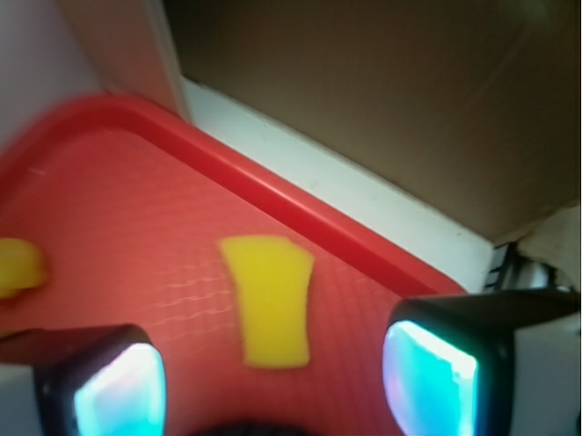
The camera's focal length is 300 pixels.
How far away does the point at (65,254) sit from the point where this was shot in cm? Return JSON.

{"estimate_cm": 16.4}

How far does the camera sit from the point at (333,80) in cm? Return JSON.

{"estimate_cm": 15.7}

What's the straight distance from the point at (65,254) over to the point at (291,281) in cm? Return JSON.

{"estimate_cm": 12.9}

